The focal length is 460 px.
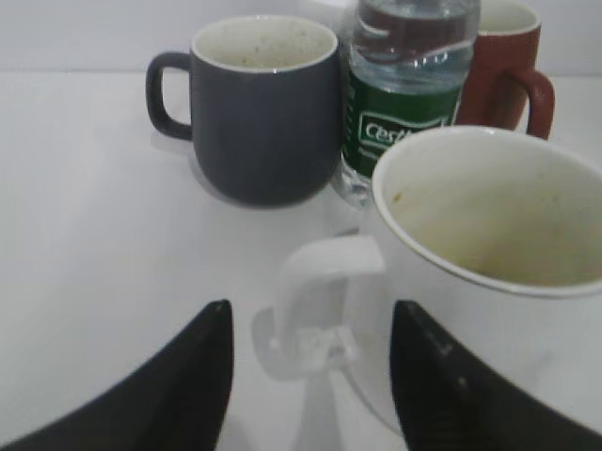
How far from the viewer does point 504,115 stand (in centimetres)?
28.1

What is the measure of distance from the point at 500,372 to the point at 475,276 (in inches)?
1.29

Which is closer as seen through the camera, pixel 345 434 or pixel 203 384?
pixel 203 384

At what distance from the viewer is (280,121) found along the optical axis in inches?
9.09

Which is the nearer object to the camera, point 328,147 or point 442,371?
point 442,371

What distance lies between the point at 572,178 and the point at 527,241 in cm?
3.0

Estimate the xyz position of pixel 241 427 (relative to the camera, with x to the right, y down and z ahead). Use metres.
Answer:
(-0.022, 0.081, 0.173)

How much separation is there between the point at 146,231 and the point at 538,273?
0.624 ft

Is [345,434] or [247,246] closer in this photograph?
[345,434]

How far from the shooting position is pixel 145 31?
15.60 inches

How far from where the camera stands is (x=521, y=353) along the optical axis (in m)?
0.129

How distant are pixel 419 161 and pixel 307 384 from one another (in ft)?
0.324

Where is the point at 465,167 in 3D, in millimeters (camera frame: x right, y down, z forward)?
(63, -16, 180)

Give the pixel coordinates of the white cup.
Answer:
(489, 272)

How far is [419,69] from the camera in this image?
209mm

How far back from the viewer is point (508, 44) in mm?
261

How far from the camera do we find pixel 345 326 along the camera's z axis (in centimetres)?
20.8

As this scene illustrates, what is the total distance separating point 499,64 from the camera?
0.265m
